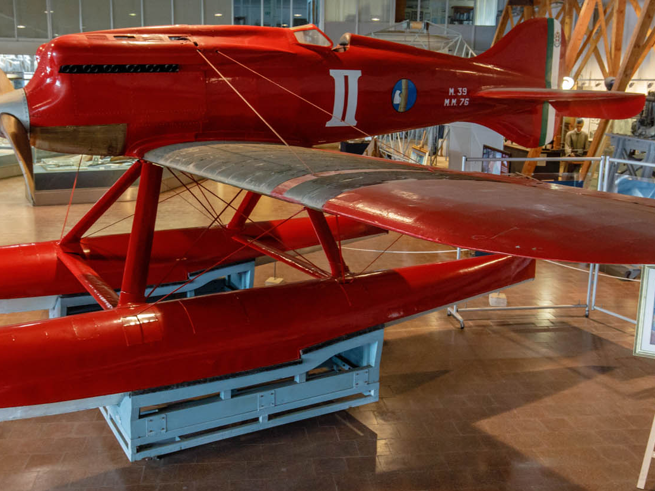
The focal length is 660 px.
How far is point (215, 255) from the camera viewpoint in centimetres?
675

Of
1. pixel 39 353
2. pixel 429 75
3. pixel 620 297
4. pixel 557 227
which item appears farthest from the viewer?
pixel 620 297

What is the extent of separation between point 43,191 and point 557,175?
34.7ft

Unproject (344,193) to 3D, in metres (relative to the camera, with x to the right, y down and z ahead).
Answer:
(0.08, -0.26, 3.35)

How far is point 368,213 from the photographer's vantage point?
305 centimetres

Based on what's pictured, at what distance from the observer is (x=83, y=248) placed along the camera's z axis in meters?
6.25

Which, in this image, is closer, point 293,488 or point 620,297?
point 293,488

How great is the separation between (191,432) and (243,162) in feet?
6.20

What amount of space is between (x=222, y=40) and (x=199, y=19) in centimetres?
2097

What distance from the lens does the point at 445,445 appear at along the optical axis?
4877mm

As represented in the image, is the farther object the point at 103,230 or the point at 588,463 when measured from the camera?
the point at 103,230

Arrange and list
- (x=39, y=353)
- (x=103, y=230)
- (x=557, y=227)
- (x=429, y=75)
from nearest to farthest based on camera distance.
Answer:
(x=557, y=227), (x=39, y=353), (x=429, y=75), (x=103, y=230)

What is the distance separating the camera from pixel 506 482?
14.5 ft

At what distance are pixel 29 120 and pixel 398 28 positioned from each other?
48.1 ft

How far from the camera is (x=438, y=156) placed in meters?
16.5

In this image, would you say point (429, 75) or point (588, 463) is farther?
point (429, 75)

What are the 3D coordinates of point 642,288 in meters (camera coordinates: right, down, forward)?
(2.02, 0.28, 4.38)

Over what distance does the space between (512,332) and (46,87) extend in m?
5.22

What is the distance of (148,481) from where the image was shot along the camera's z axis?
4254mm

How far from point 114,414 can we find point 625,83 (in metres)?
12.6

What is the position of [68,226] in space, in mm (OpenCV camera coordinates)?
(-4492, -331, 11214)

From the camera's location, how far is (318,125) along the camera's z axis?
6161mm

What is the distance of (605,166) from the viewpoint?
26.3ft
